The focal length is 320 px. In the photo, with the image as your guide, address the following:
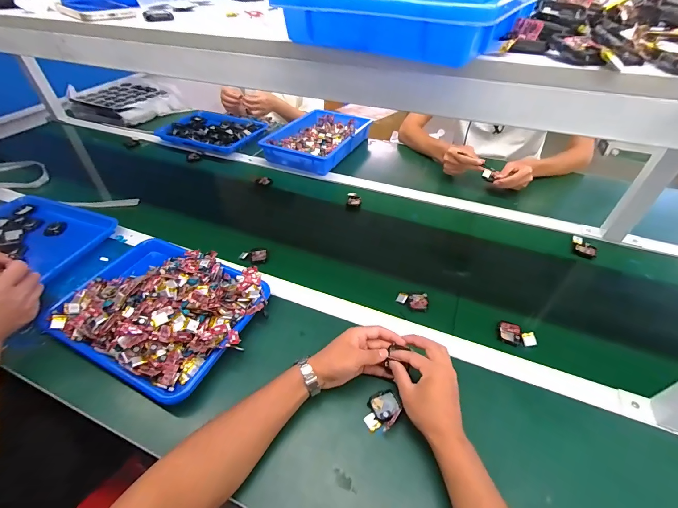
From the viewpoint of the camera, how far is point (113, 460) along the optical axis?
0.533m

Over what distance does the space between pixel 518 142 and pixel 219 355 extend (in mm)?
1057

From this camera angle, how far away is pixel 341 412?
45.8 cm

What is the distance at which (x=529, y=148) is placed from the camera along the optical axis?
43.38 inches

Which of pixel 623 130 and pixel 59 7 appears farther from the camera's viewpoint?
pixel 59 7

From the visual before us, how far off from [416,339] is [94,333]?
50.3cm

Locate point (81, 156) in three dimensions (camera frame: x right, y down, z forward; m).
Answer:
(-1.076, -0.410, 1.332)

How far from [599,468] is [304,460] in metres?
0.388

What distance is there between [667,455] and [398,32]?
0.615 m

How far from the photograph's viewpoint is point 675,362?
0.525 meters

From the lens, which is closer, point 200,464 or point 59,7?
point 200,464

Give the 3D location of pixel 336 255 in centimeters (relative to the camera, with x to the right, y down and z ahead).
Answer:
(-0.5, 0.3, 85.5)

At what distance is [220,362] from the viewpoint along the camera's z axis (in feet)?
1.663

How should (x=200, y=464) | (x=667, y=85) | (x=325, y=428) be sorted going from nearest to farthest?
1. (x=667, y=85)
2. (x=200, y=464)
3. (x=325, y=428)

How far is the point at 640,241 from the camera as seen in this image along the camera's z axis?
0.712m

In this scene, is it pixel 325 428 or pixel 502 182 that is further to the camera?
pixel 502 182

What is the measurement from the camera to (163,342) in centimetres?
49.0

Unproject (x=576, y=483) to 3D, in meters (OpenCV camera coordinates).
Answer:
(0.315, 0.305, 0.422)

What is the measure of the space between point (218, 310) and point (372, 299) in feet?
1.528

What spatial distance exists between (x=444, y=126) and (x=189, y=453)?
1.705 meters

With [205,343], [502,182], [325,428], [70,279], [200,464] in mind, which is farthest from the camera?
[502,182]

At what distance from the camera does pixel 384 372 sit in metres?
0.484

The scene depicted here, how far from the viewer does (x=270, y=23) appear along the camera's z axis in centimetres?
42.1
